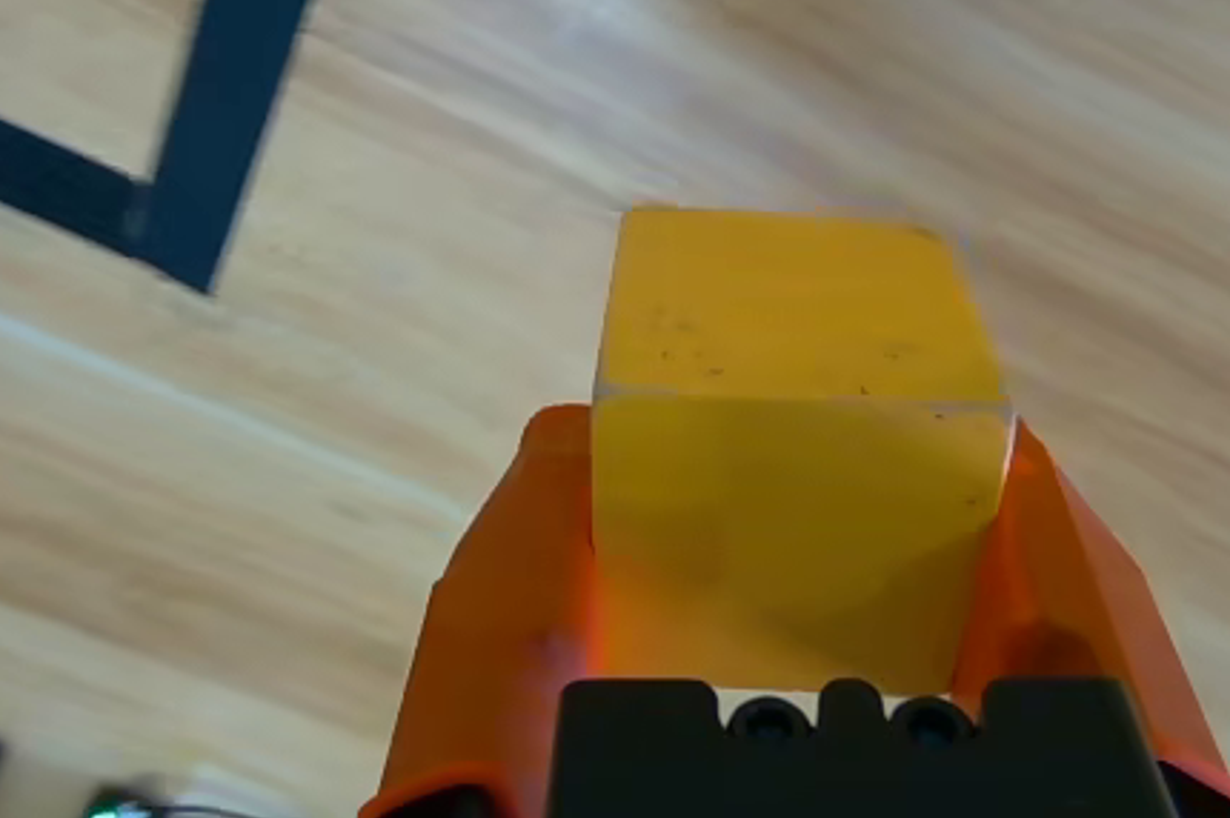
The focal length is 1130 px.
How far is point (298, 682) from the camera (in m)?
0.311
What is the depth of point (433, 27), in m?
0.217
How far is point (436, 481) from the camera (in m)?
0.273
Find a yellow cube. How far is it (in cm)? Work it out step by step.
Pixel: (802, 407)
Endpoints: (592, 441), (1006, 462)
Span in pixels = √((1006 − 592)² + (462 − 441)²) = 415 px
True span ≈ 4.3 cm
Distance = focal length × true span ÷ span in pixels = 1130 × 4.3 ÷ 415 = 11.7 cm
